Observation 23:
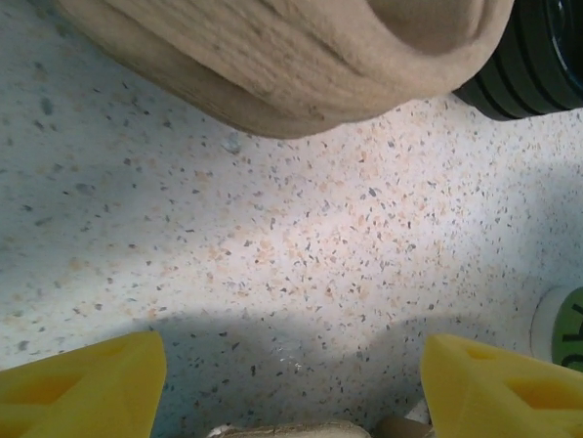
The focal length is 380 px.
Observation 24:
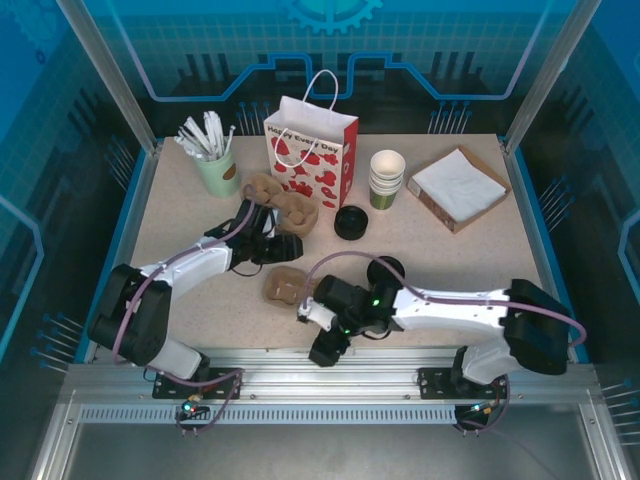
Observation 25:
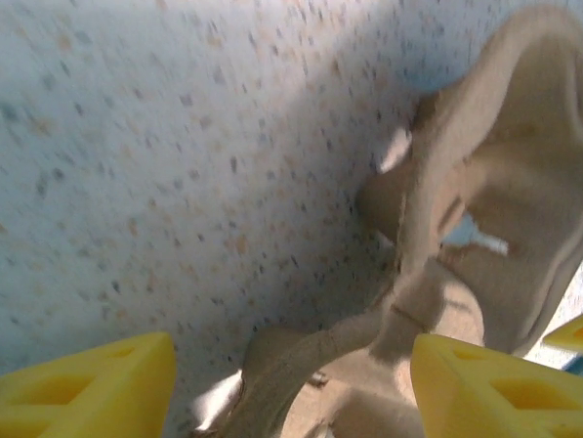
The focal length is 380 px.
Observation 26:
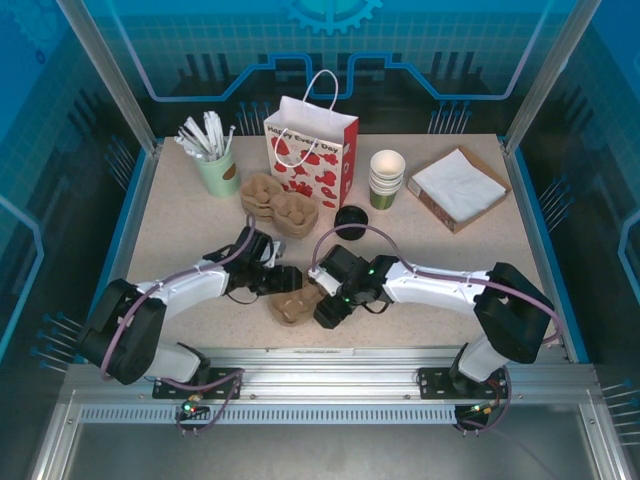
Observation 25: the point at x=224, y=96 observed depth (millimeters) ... 105
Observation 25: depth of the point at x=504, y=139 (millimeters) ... 158
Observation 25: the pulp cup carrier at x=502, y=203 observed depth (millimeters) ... 165
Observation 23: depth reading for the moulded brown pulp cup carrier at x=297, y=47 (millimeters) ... 65
